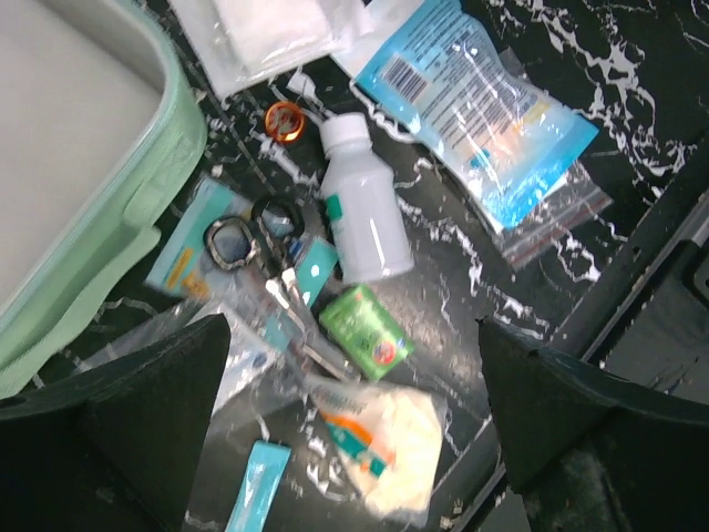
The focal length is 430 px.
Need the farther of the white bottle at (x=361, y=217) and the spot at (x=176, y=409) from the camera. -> the white bottle at (x=361, y=217)
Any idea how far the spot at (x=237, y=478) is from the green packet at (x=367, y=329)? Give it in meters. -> 0.13 m
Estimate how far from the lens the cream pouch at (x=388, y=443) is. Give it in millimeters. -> 283 mm
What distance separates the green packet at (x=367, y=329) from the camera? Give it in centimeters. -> 28 cm
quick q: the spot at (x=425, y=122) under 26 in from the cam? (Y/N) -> Y
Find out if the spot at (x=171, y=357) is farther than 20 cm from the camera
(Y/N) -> N
